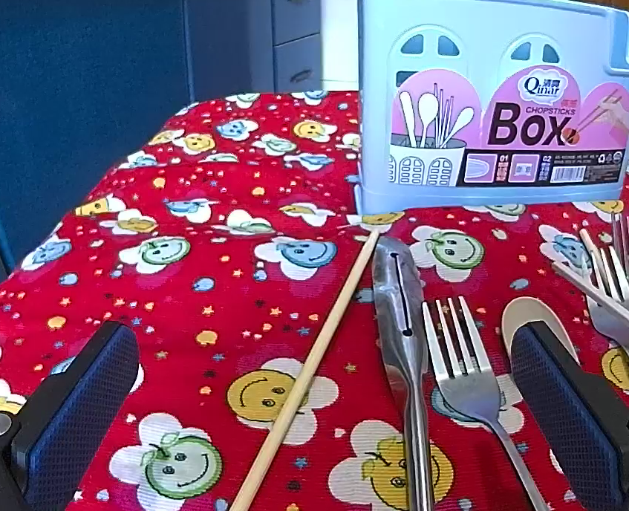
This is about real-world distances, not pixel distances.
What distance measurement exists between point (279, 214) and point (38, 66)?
1.397 feet

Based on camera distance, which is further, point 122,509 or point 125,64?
point 125,64

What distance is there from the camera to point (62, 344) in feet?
0.593

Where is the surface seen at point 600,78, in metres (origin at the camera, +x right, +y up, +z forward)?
(0.169, 0.099, 0.218)

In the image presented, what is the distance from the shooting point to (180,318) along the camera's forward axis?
19.8 cm

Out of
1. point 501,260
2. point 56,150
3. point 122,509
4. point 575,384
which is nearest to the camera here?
point 575,384

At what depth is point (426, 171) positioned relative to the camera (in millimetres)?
256

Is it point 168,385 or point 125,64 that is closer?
point 168,385

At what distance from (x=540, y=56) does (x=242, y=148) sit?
25.4cm

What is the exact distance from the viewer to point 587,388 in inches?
3.06

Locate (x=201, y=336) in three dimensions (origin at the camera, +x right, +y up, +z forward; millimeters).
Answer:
(-48, -35, 191)

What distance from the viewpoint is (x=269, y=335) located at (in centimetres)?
19.3

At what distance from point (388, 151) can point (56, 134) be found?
486mm

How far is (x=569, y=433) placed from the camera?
0.078m

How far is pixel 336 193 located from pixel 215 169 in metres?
0.094

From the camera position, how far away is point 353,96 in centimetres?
47.0

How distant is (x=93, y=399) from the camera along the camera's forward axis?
8.6cm

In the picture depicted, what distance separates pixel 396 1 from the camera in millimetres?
206

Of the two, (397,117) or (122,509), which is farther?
(397,117)

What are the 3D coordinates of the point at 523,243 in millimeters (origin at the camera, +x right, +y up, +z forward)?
(110, 4, 227)

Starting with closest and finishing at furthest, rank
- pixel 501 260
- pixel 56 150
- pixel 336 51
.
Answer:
pixel 501 260, pixel 56 150, pixel 336 51

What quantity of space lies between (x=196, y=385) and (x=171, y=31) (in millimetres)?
717

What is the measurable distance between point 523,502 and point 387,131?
197 millimetres
